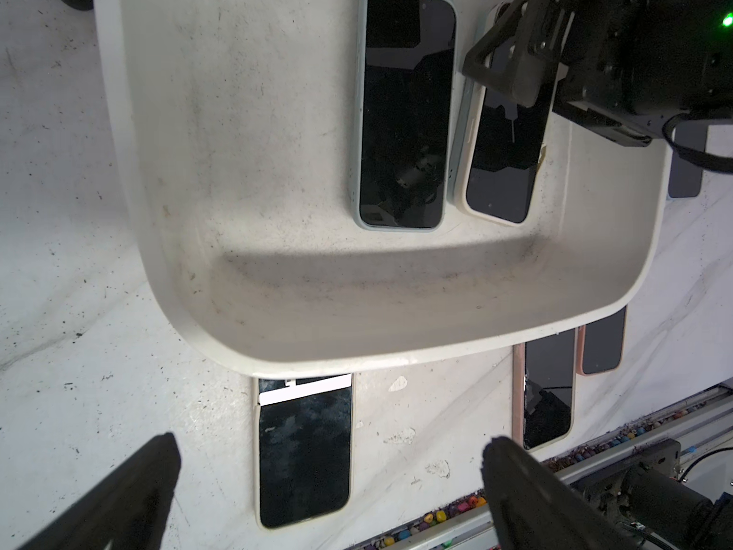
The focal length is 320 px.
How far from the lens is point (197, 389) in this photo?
204 millimetres

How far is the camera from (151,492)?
7.5 cm

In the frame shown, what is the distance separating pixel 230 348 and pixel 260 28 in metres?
0.19

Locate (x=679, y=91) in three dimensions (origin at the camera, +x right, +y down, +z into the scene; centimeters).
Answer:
(16.1, -8.9, 18.2)

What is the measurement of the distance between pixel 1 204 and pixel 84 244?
4.1 cm

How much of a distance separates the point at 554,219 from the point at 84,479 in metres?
0.42

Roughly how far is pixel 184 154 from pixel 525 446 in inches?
15.34

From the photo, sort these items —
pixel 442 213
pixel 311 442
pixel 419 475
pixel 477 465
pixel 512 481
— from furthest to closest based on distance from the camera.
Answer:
pixel 477 465 > pixel 419 475 > pixel 442 213 > pixel 311 442 > pixel 512 481

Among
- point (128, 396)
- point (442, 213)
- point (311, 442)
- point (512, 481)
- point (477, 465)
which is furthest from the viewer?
point (477, 465)

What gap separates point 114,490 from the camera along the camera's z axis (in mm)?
64

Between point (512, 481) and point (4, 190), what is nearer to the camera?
point (512, 481)

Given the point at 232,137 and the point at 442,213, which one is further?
the point at 442,213

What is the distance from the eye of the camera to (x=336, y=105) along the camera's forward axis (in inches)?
8.81

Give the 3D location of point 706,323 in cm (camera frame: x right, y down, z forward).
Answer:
(47.9, 6.5, 50.1)

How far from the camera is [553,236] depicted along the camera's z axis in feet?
1.08

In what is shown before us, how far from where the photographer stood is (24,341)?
0.525 feet

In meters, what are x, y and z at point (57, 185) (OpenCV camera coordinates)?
(-0.172, -0.047, 0.160)

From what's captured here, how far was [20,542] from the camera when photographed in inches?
6.59

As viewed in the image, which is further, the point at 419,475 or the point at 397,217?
the point at 419,475

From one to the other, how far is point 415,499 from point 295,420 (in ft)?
0.49

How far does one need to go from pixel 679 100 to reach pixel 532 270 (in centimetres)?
15.3

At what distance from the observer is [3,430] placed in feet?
0.52

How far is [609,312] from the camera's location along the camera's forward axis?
0.25 meters
